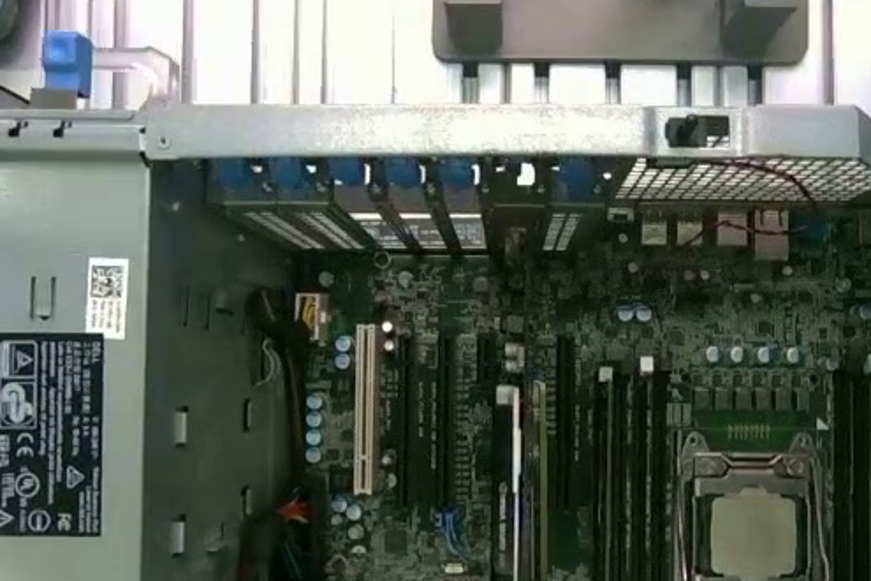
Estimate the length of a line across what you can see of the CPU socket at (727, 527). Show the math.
True size ≈ 7.4 cm
Opposite edges: (677, 530), (821, 524)
Apparent size = √((821 − 677)² + (530 − 524)²) = 144 px
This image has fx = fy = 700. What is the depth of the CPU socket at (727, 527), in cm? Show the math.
Distance = focal length × true size ÷ apparent size = 700 × 7.4 ÷ 144 = 36.0 cm
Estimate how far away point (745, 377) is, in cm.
36.2
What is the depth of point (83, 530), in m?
0.218
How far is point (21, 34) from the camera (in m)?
0.391
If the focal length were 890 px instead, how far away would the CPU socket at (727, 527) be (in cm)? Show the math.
Distance = focal length × true size ÷ apparent size = 890 × 7.4 ÷ 144 = 45.7 cm
